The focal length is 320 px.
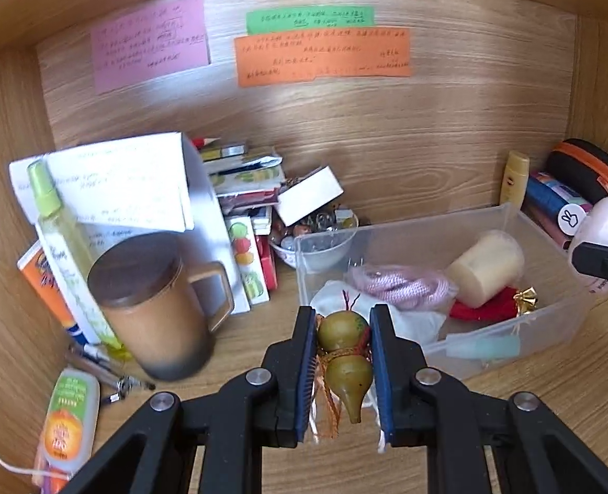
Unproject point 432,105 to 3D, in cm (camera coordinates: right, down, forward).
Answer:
(16.4, -18.5, 36.8)

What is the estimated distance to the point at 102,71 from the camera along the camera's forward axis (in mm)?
284

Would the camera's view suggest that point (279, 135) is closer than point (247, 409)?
No

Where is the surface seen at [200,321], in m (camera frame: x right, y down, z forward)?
(-0.096, 0.068, 0.281)

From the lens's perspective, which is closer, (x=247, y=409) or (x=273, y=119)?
(x=247, y=409)

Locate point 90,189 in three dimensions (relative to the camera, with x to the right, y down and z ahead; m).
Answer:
(-0.173, -0.043, 0.213)

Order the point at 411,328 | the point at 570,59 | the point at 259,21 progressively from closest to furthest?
the point at 411,328 → the point at 259,21 → the point at 570,59

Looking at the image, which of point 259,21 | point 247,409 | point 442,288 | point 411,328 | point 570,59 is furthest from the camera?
point 570,59

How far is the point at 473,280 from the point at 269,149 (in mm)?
255

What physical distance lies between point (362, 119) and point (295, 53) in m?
0.12

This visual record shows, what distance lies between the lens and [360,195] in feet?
1.40

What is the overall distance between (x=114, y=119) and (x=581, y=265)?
1.518ft

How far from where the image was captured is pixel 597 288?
131mm

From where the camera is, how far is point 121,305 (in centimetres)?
21.2

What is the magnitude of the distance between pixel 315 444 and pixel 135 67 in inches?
16.38

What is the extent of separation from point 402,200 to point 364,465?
1.143ft

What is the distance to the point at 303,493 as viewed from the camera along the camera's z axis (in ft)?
0.60

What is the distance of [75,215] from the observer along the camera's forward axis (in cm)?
23.2

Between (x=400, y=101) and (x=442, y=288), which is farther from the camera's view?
(x=400, y=101)

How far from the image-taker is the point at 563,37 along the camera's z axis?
0.30m

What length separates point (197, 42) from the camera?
11.46 inches

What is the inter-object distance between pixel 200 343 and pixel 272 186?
0.520 ft

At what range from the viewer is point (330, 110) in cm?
36.0
